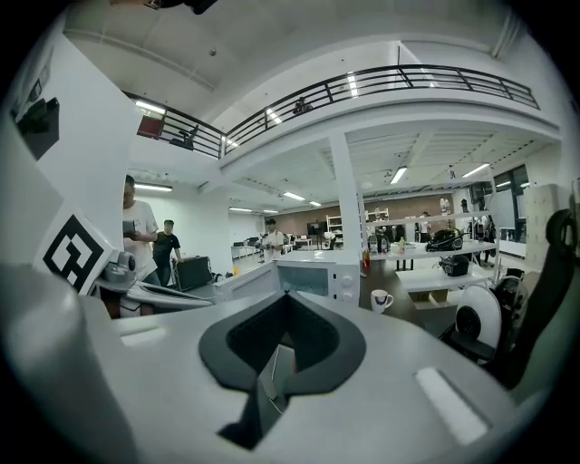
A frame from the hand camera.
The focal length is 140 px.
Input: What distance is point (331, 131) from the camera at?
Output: 149 centimetres
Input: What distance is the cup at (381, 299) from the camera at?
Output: 47 centimetres
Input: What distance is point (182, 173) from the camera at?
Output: 211 centimetres
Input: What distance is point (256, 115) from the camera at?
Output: 223 centimetres
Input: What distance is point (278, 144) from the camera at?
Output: 187 centimetres
